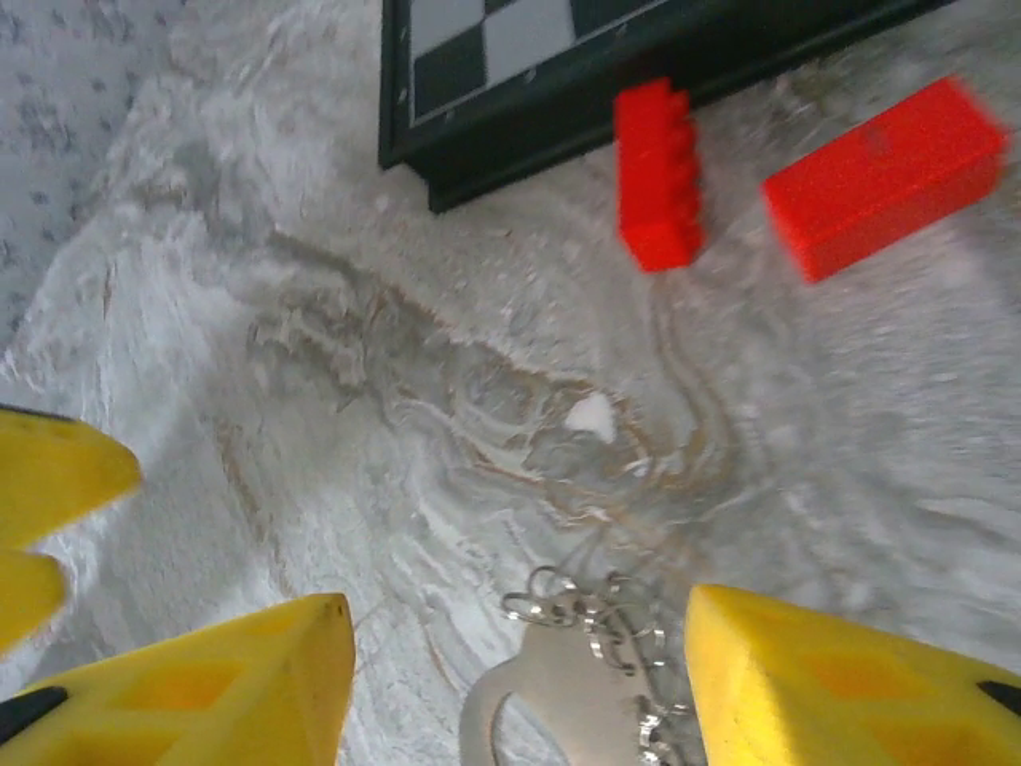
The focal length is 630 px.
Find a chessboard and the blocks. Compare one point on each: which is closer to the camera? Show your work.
Chessboard: pixel (527, 48), depth ≈ 25.9 cm
Blocks: pixel (658, 176), depth ≈ 22.1 cm
Comparison: 22.1 < 25.9
Closer: blocks
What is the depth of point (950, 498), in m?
0.18
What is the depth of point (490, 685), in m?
0.23
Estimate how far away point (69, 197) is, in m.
0.57
